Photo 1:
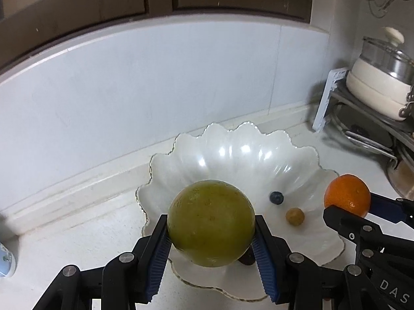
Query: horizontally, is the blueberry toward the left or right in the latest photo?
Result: Right
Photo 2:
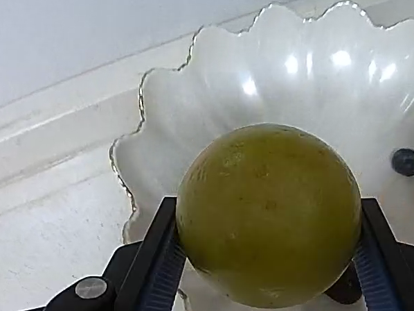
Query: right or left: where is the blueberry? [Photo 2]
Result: Right
